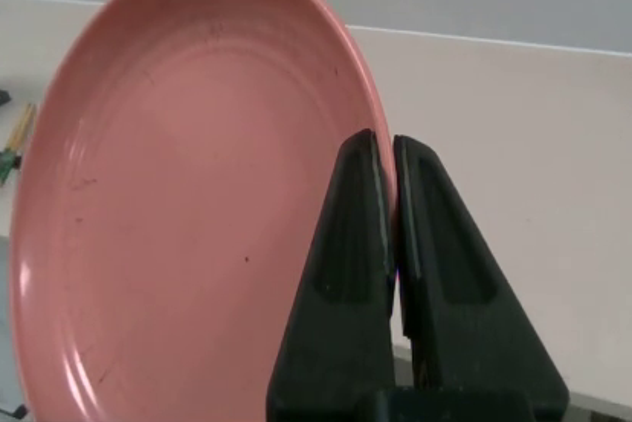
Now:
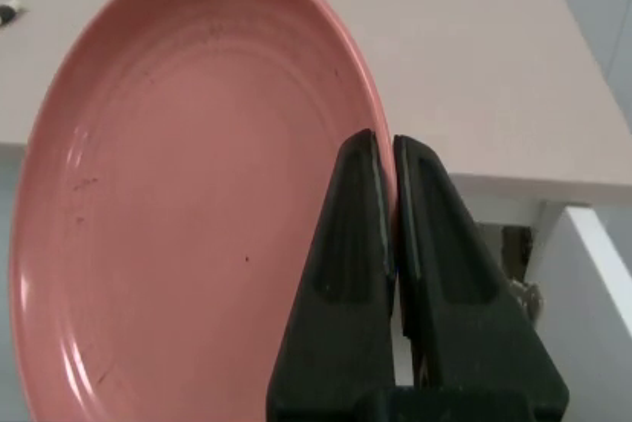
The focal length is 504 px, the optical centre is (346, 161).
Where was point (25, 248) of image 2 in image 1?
moved
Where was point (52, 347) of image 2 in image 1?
moved
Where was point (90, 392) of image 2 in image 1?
moved
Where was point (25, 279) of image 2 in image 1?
moved
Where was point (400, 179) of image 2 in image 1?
on the gripper
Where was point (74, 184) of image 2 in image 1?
moved
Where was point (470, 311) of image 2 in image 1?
on the gripper
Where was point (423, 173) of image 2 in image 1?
on the gripper
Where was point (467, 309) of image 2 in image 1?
on the gripper
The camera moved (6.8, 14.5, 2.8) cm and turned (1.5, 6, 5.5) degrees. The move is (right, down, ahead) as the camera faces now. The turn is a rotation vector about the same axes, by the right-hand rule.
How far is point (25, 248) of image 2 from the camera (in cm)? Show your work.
In image 1: it moved, so can't triangulate
Depth ~ 19.4 cm
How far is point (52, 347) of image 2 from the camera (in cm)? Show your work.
In image 1: it moved, so can't triangulate
Depth ~ 18.4 cm
